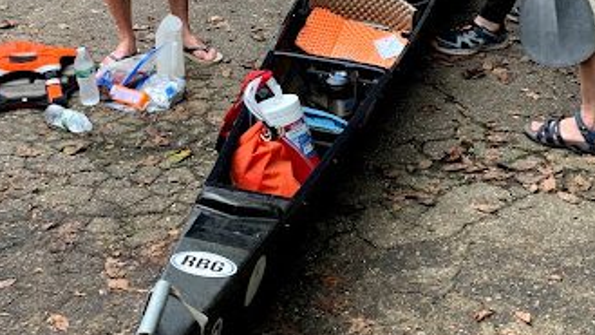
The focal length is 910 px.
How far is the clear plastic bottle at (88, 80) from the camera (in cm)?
484.0
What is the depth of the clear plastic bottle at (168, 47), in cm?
490.6
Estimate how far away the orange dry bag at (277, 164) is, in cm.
348.6
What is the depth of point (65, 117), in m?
4.65
